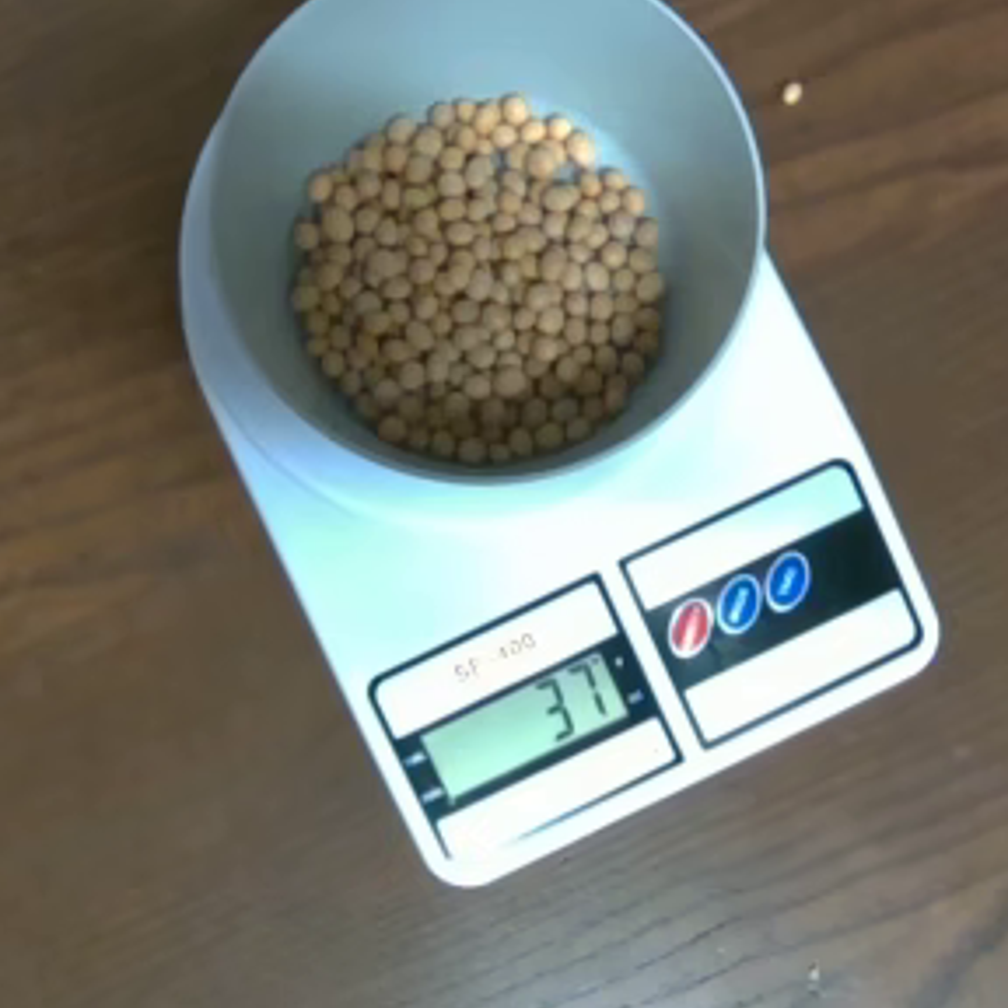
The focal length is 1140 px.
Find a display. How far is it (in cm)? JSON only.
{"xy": [540, 715], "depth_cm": 29.9}
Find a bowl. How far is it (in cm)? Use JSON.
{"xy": [369, 57], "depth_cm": 26.2}
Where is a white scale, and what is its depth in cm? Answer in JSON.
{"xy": [596, 624], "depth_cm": 29.9}
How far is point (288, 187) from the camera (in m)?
0.269
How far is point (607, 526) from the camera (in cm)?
29.8
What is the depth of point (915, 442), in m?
0.325
